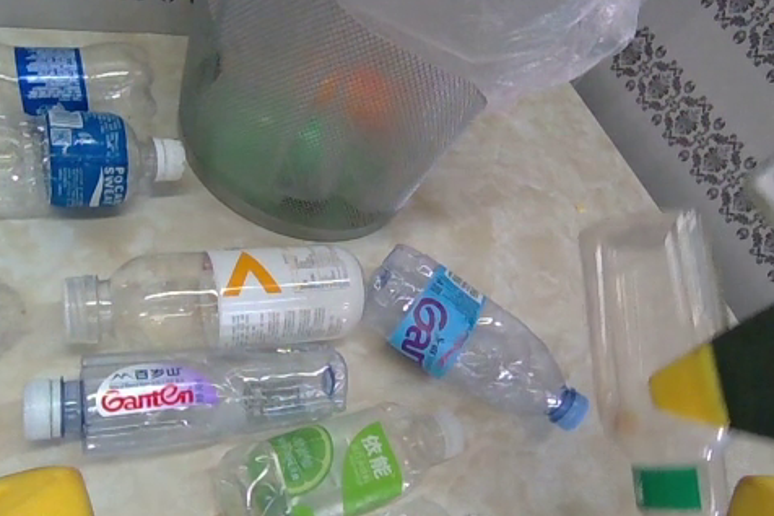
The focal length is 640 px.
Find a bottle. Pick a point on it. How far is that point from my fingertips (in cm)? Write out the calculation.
Where the fingertips would meet: at (409, 504), depth ≈ 9.4 cm
Bottle: at (438, 321), depth ≈ 46.9 cm
Ahead = object depth − fingertip depth = 46.9 − 9.4 = 37.5 cm
Right of the fingertips ≈ 2.4 cm
Down from the fingertips ≈ 0.3 cm
Straight-line distance = √(ahead² + right² + down²) = √(37.5² + 2.4² + 0.3²) = 37.6 cm
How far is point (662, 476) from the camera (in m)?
0.289
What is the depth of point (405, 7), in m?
0.313
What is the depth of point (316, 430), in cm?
37.9
